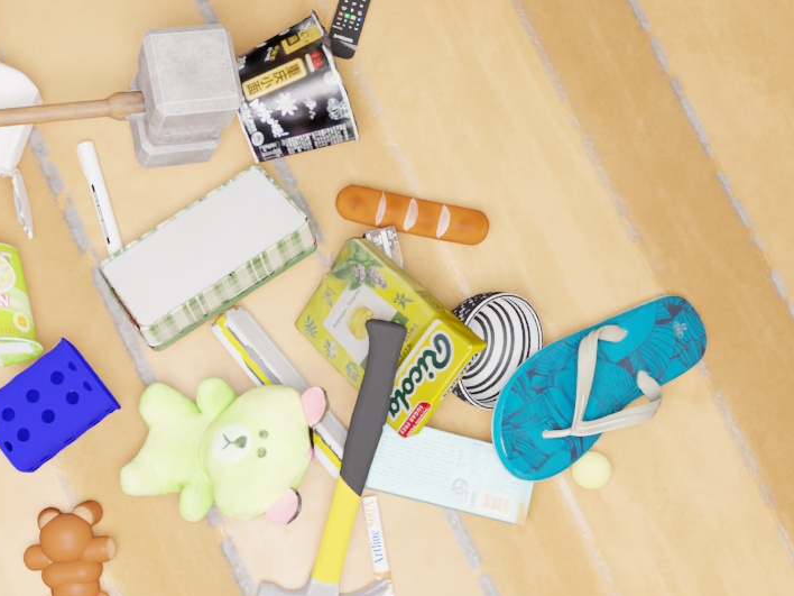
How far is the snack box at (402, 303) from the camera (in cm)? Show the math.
Edge pixels: (322, 278), (451, 391)
Physical span ≈ 17.1 cm
Span in pixels = √((451 − 322)² + (391 − 278)²) = 171 px
Focal length ≈ 1030 px
Distance = focal length × physical span / span in pixels = 1030 × 17.1 / 171 = 103.0 cm
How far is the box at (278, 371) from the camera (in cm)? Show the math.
Edge pixels: (222, 312), (341, 456)
Physical span ≈ 19.1 cm
Span in pixels = √((341 − 222)² + (456 − 312)²) = 187 px
Distance = focal length × physical span / span in pixels = 1030 × 19.1 / 187 = 105.2 cm
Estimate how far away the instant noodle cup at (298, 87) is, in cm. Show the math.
Edge pixels: (312, 11), (355, 140)
Physical span ≈ 13.9 cm
Span in pixels = √((355 − 312)² + (140 − 11)²) = 136 px
Distance = focal length × physical span / span in pixels = 1030 × 13.9 / 136 = 105.3 cm
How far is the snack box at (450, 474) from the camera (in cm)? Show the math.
Edge pixels: (375, 452), (532, 490)
Physical span ≈ 16.7 cm
Span in pixels = √((532 − 375)² + (490 − 452)²) = 162 px
Distance = focal length × physical span / span in pixels = 1030 × 16.7 / 162 = 106.2 cm
